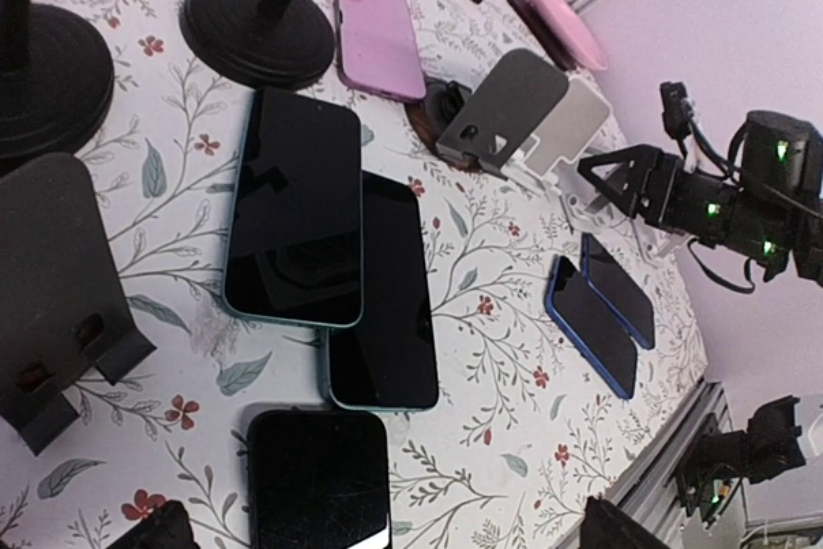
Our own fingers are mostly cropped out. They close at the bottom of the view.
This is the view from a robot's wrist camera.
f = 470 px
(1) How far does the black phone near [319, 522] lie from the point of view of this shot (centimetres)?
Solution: ~19.5 cm
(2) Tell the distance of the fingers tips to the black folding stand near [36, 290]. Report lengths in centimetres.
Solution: ~12.3 cm
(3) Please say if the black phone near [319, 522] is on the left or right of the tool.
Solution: Left
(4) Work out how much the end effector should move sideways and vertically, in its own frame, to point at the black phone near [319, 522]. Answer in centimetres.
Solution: 3.1 cm to the left and 9.0 cm down
